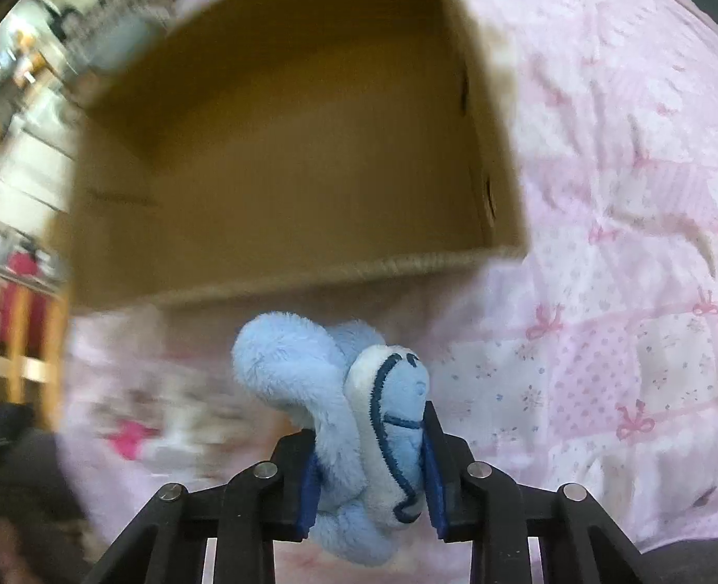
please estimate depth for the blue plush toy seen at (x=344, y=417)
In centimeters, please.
9.1
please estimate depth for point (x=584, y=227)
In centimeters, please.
17.2
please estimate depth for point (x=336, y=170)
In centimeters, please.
20.5
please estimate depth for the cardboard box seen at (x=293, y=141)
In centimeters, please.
21.4
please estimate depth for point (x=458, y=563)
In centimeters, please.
11.1
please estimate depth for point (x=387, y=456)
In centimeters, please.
8.7
